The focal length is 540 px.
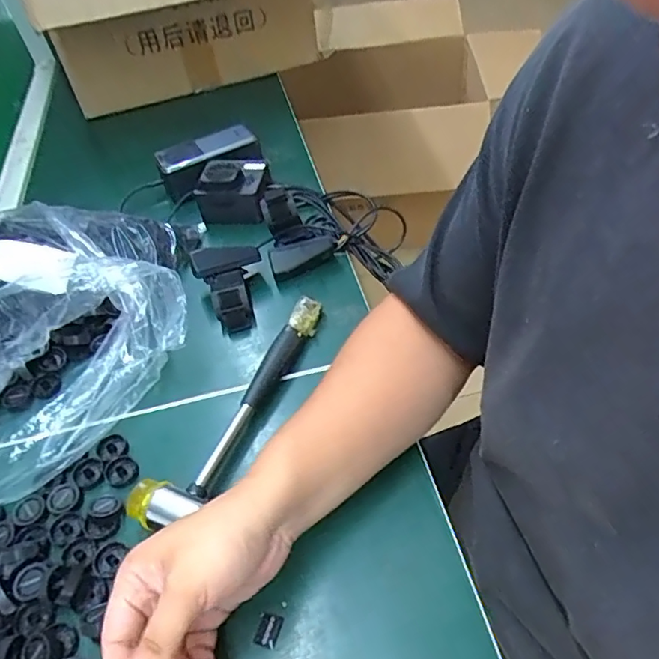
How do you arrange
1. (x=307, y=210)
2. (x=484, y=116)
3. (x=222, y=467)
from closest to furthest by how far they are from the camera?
(x=222, y=467) → (x=307, y=210) → (x=484, y=116)

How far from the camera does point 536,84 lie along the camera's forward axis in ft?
0.846

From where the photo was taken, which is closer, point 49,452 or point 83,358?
point 49,452

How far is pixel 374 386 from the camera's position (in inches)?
15.55

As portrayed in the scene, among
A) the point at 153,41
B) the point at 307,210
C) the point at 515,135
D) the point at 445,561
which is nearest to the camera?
the point at 515,135

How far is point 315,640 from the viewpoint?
358 millimetres

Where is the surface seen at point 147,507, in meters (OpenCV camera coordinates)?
(-0.134, 0.132, 0.403)

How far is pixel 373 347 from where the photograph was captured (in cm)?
42.3

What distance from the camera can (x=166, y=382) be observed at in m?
0.501

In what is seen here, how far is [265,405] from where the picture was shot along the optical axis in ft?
1.577

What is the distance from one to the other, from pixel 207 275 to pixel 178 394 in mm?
128

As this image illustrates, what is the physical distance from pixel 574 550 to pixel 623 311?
4.78 inches

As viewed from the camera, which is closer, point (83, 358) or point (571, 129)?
point (571, 129)

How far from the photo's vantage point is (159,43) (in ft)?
2.683

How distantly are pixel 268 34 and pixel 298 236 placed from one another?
46.5 cm

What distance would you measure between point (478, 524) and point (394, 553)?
0.065 m

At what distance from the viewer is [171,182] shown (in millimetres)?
657

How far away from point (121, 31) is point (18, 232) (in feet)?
1.211

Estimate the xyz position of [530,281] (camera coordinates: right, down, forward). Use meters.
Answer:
(0.102, -0.025, 0.276)

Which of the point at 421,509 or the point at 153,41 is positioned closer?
the point at 421,509

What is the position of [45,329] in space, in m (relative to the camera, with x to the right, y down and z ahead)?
(-0.251, 0.000, 0.482)

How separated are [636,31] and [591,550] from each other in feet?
0.739

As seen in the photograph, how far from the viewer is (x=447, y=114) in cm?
132.3
